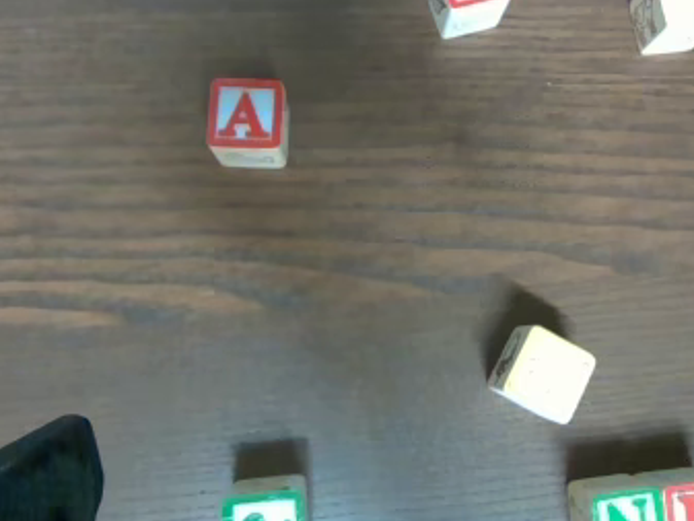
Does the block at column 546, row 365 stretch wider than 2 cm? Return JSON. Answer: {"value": true}
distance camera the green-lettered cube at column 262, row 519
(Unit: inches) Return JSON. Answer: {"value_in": 9.8}
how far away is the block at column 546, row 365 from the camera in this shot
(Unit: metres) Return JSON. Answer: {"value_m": 0.270}
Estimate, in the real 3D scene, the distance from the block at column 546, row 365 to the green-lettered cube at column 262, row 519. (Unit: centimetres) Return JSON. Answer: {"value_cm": 12.4}
